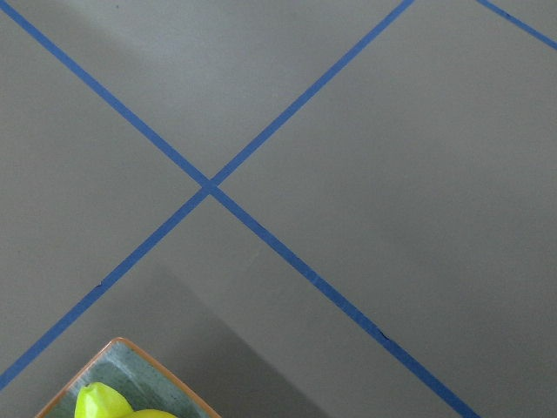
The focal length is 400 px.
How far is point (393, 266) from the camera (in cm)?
37.7
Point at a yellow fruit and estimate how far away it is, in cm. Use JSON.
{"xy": [99, 401], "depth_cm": 26.1}
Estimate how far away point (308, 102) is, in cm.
43.8
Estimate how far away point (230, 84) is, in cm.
44.3
